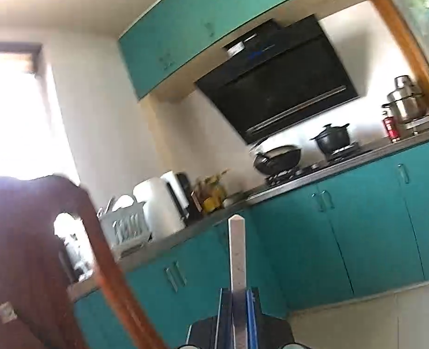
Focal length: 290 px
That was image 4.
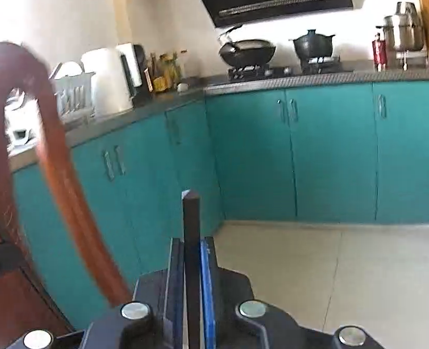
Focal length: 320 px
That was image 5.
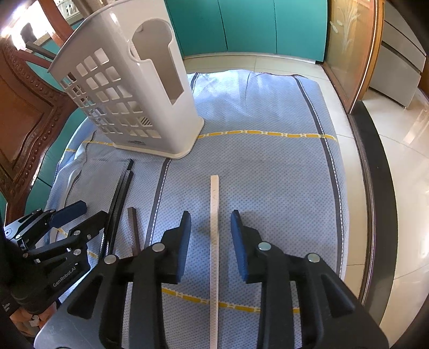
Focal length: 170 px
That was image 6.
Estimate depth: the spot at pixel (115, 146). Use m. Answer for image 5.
1.05
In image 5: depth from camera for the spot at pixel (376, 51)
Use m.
1.56
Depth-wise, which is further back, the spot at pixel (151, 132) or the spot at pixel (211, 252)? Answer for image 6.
spot at pixel (151, 132)
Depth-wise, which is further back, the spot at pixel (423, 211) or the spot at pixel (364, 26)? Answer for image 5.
spot at pixel (364, 26)
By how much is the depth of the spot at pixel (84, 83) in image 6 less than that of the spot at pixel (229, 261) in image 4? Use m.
1.21
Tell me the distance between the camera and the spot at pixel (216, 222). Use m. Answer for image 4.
1.36
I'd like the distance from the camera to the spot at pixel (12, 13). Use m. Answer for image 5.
1.11
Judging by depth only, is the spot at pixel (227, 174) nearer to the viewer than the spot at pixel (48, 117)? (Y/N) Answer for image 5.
N.
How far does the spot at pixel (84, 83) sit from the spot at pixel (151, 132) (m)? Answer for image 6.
0.08
